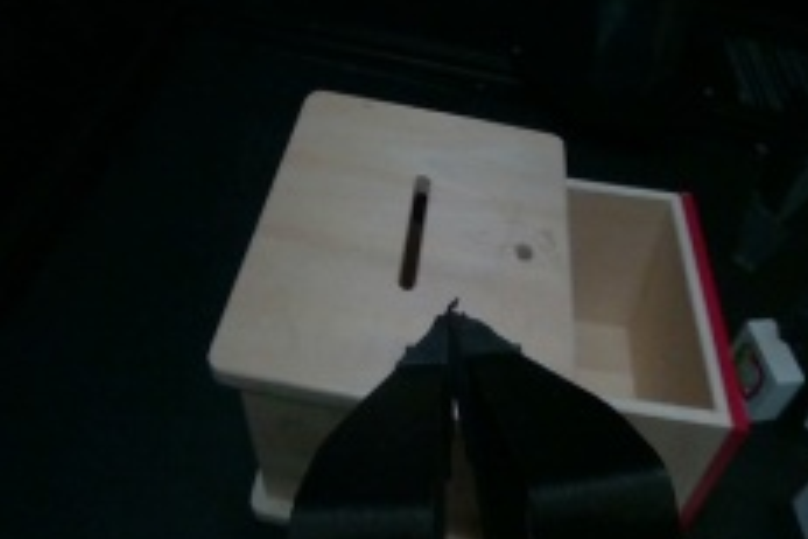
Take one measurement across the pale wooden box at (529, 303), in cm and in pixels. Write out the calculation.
Real size ≈ 22.2 cm
Edge pixels: (224, 309), (714, 300)
Apparent size = √((714 − 224)² + (309 − 300)²) = 490 px
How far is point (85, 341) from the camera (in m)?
0.339
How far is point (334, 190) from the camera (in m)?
0.271
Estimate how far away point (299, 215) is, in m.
0.260
